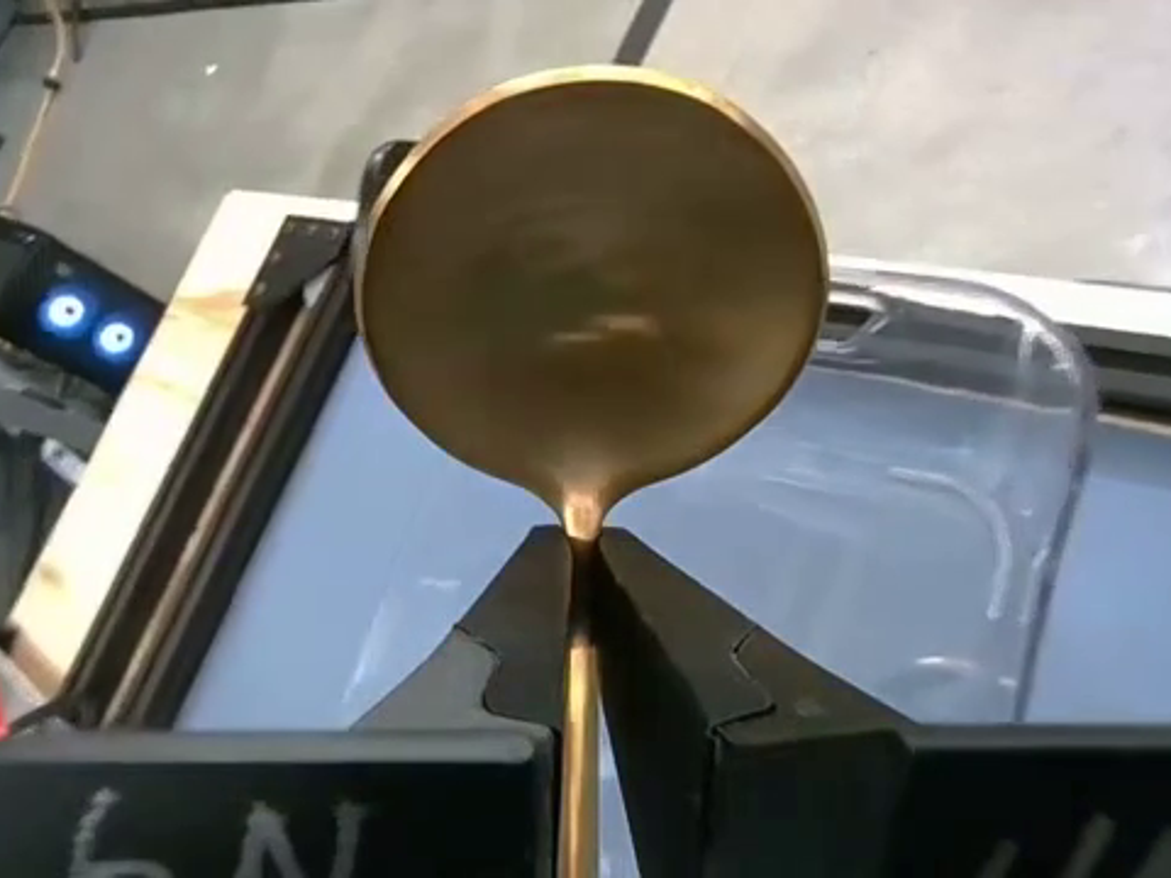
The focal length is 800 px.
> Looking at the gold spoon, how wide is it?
Around 5.9 cm
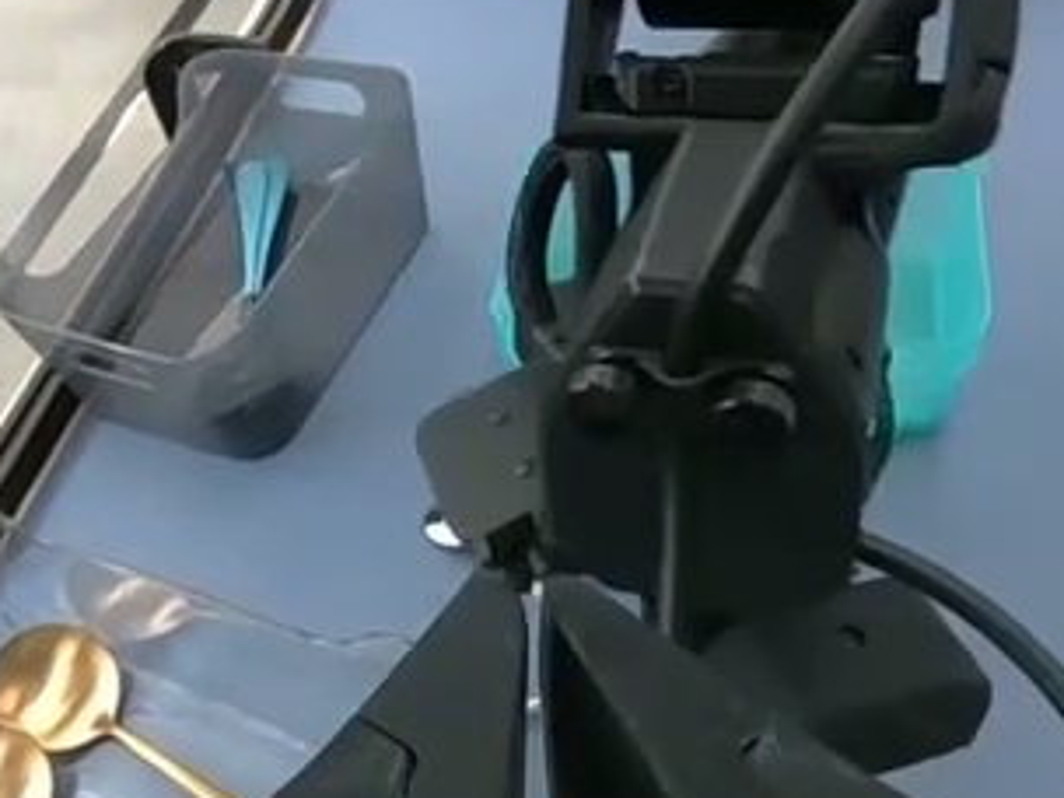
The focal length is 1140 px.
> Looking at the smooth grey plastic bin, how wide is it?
Around 21.7 cm
